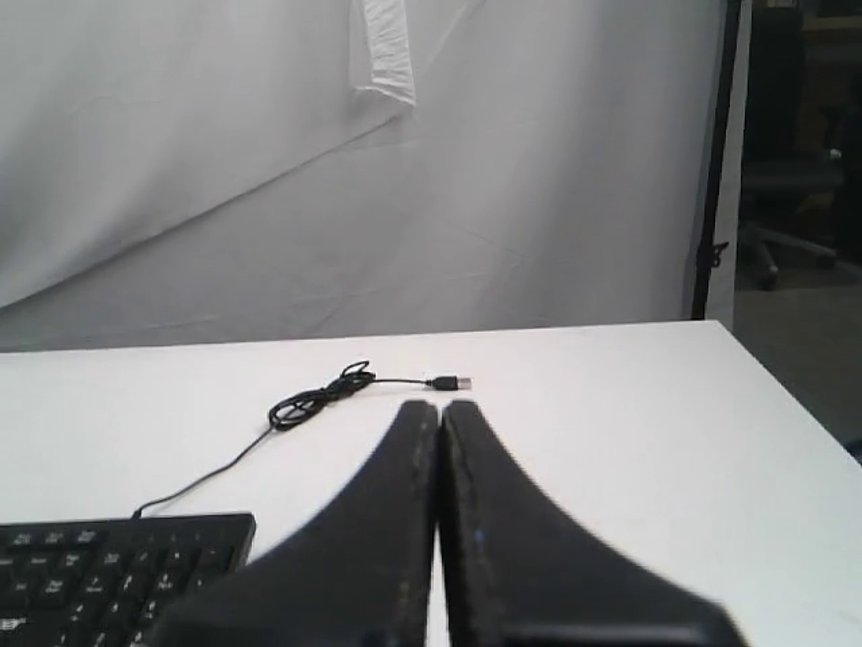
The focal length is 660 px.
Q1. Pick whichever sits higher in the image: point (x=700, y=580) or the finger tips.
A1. the finger tips

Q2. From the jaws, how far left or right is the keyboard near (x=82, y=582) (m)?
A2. left 0.185 m

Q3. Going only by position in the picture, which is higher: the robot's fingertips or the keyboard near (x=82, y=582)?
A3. the robot's fingertips

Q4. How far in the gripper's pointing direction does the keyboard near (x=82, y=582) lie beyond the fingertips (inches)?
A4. 7.2 in

